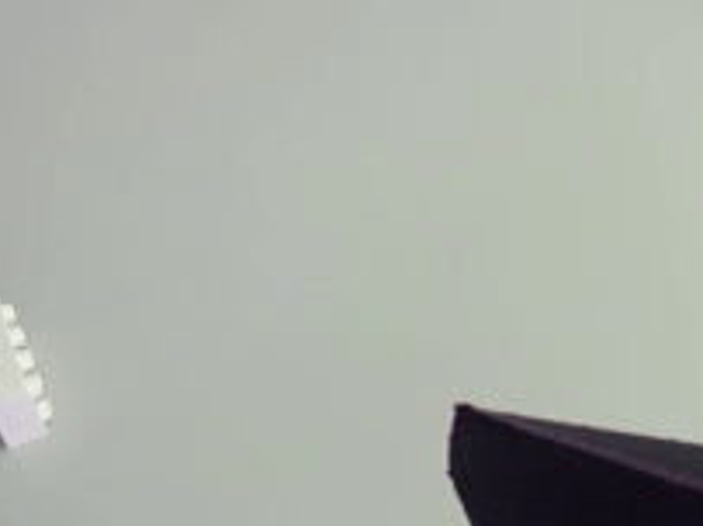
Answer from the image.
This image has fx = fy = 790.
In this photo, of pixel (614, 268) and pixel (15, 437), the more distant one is pixel (614, 268).
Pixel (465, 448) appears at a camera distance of 4.4 inches.
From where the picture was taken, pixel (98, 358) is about 13.3 inches away.
